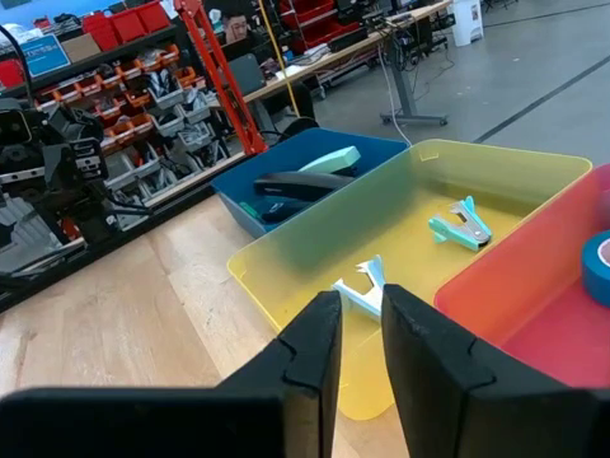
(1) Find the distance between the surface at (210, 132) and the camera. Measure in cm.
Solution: 241.4 cm
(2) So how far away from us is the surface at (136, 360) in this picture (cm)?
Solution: 41.3 cm
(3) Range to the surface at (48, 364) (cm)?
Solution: 47.3 cm
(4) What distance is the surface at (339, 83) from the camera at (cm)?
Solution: 554.0 cm
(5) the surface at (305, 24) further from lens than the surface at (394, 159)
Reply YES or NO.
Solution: YES
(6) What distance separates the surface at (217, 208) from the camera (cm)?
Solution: 70.9 cm
